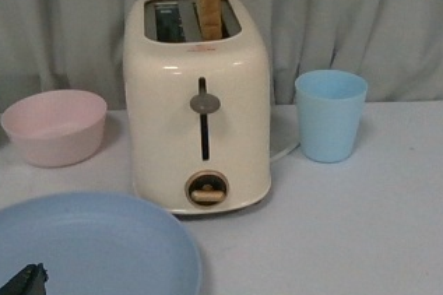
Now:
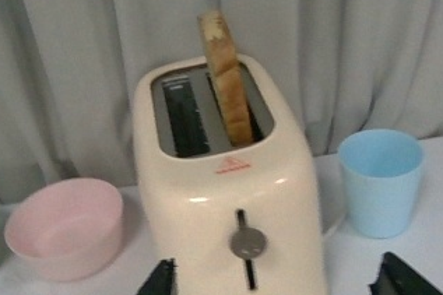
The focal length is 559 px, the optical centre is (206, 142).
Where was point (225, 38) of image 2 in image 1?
out of view
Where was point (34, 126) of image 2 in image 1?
[40, 35]
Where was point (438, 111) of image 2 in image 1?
[388, 70]
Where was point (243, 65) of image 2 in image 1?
out of view
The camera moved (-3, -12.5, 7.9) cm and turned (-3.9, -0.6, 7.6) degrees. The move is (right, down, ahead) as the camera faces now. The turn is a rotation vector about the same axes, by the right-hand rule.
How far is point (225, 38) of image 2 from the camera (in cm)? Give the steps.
Same point in image 1: out of view, so can't triangulate
Depth ≈ 42.1 cm
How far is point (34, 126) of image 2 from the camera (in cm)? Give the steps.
Same point in image 1: (40, 35)
Lens distortion: small
Corrected for the turn = (40, 35) rotated by (3.9, 0.6, -7.6) degrees = (29, 18)
Shift in y = 18 − 126 = -108 px
Pixels from centre = 18 − 142 = -124 px
Depth = (focal length × move down − pixels from centre × move ahead) ÷ shift = (559 × (-12.5) − (-124) × 7.9) ÷ (-108) = (-6987.5 − (-979.6)) ÷ (-108) = -6007.9 ÷ (-108) = 55.6 cm
